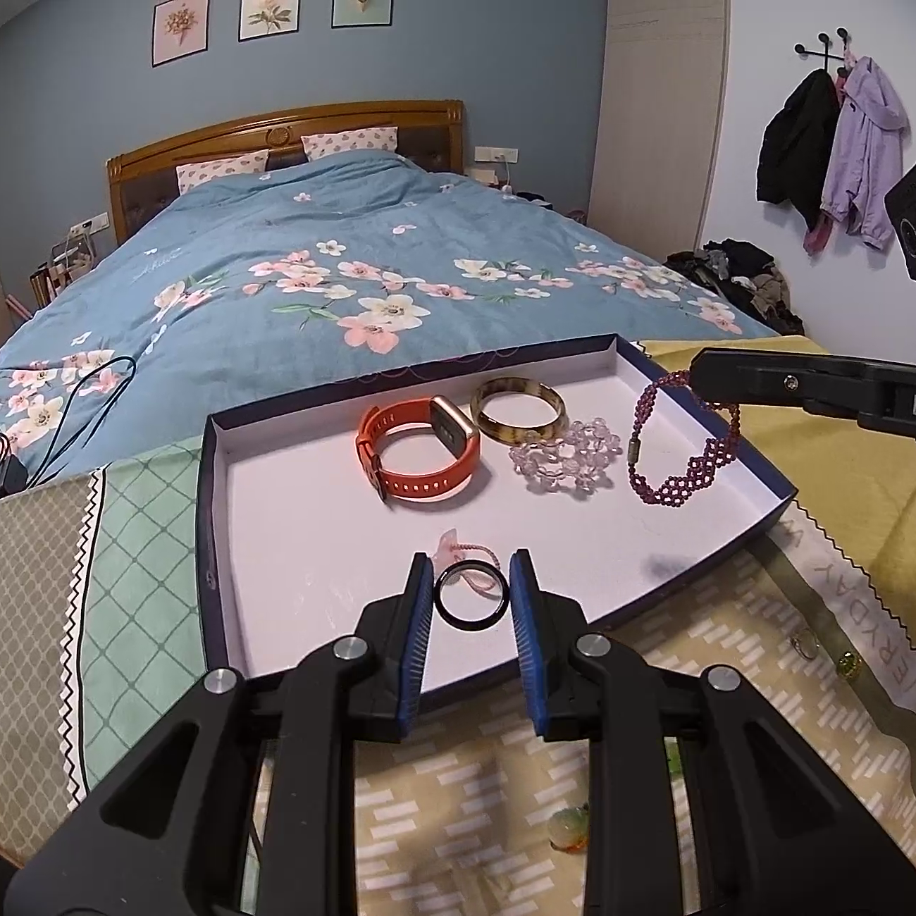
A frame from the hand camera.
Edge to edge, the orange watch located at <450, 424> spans 6.4 cm.
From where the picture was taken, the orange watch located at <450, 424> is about 24.2 cm away.
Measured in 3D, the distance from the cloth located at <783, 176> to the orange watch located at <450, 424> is 169.9 cm.
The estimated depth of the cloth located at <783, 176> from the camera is 101.1 cm.
